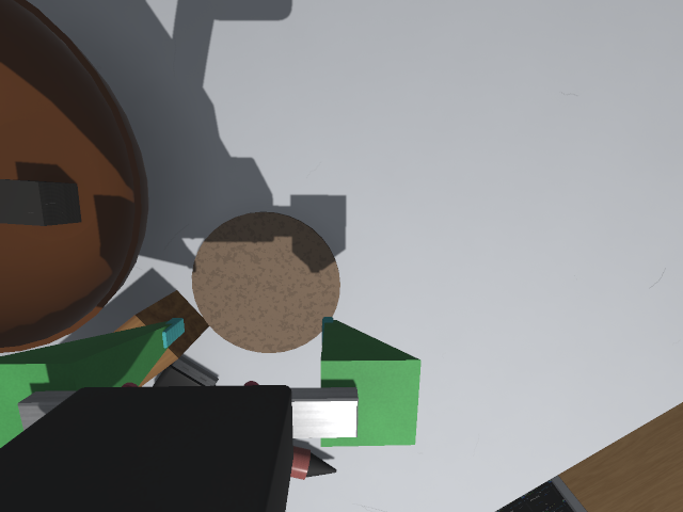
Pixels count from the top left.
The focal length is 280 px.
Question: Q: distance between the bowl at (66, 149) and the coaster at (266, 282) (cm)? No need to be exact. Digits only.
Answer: 14

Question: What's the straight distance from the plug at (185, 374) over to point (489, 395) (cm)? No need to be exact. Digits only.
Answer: 23

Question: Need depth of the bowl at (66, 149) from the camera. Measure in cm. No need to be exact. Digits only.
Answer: 17

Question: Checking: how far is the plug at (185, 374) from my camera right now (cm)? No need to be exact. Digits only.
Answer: 20

